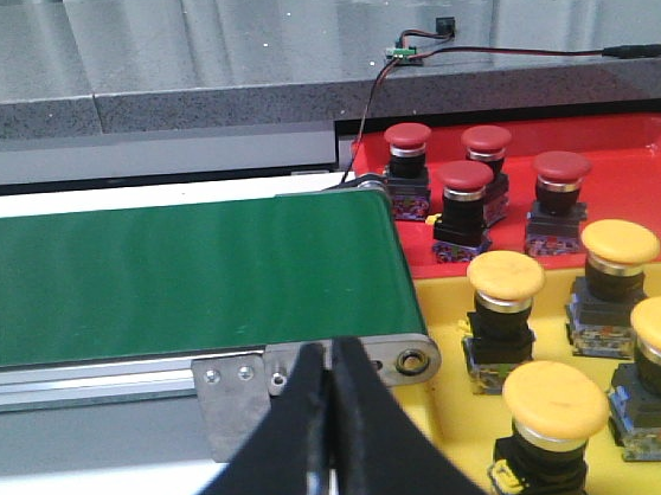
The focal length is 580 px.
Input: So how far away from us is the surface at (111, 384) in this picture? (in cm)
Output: 27.4
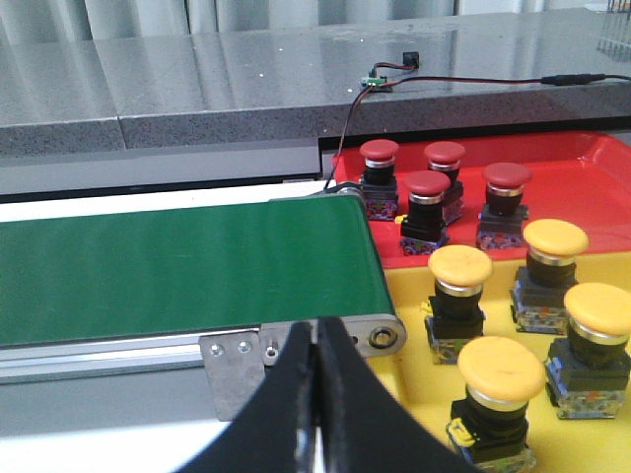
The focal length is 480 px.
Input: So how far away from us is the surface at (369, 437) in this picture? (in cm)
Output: 6.8
